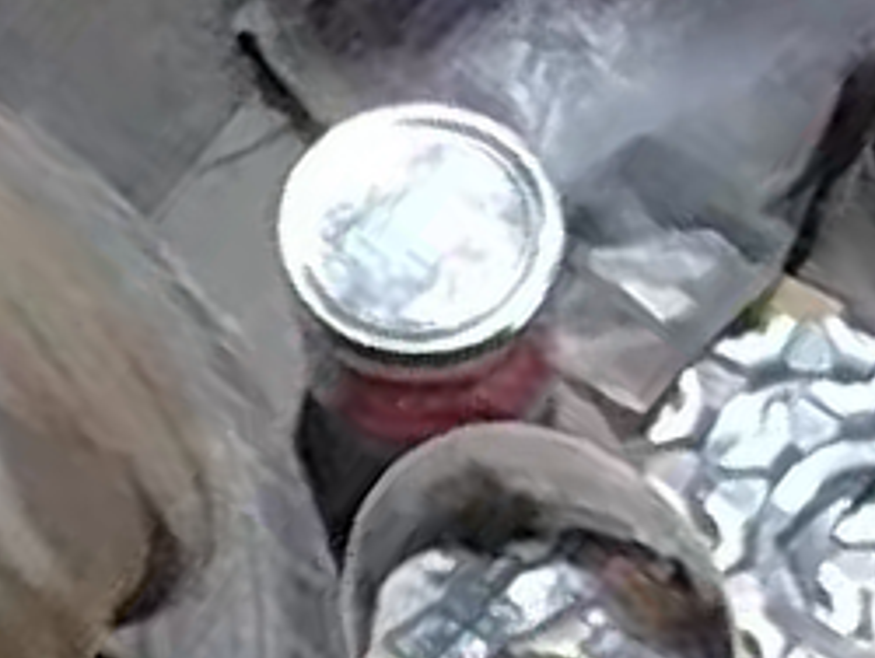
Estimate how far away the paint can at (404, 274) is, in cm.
89.4
